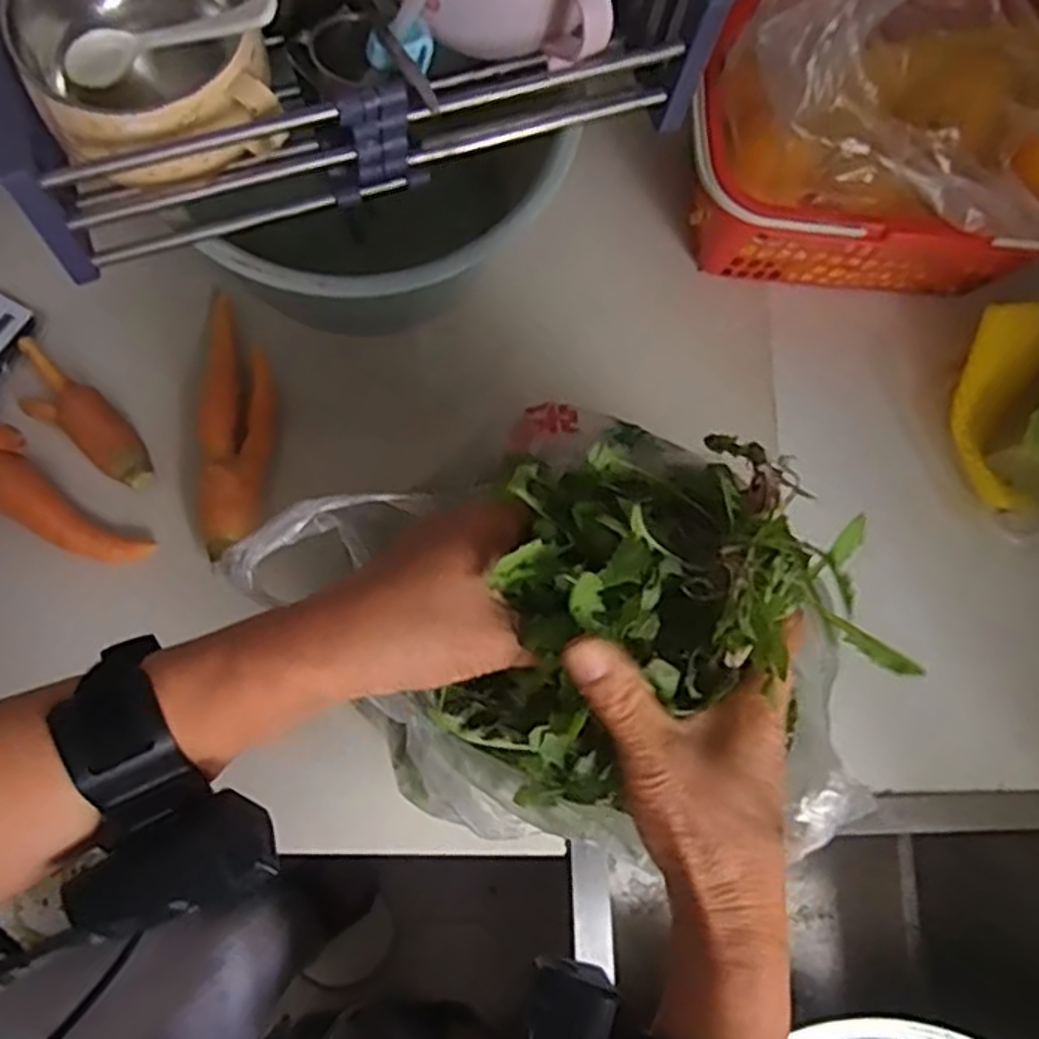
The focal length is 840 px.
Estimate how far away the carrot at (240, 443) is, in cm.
53.0
